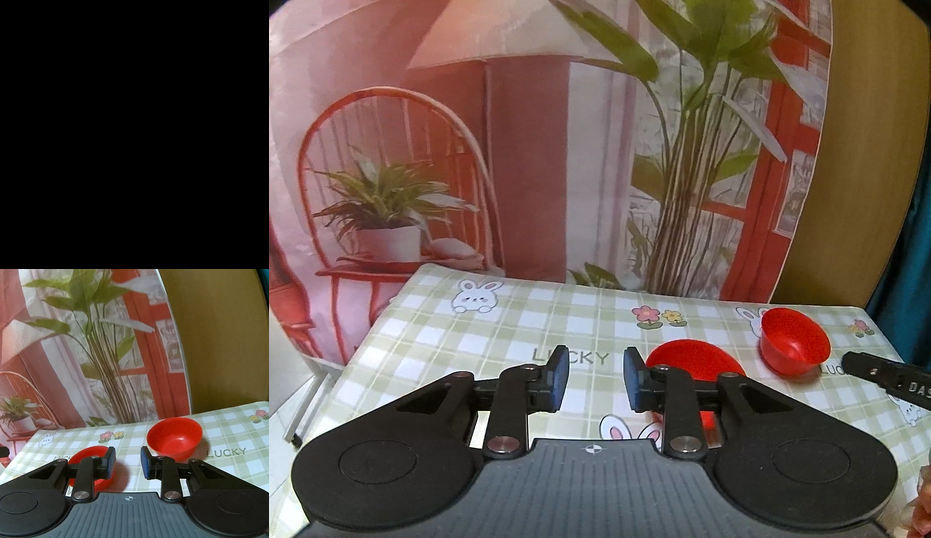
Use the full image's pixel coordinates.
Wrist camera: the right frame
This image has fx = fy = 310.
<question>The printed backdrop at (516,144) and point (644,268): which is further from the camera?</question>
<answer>Point (644,268)</answer>
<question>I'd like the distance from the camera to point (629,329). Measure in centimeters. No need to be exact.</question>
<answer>42 cm</answer>
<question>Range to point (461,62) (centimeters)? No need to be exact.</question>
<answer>30 cm</answer>
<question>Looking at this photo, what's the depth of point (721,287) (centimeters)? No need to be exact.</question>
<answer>53 cm</answer>
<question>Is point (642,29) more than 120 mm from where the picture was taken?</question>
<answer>Yes</answer>
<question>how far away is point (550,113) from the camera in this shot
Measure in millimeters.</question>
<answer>362 mm</answer>
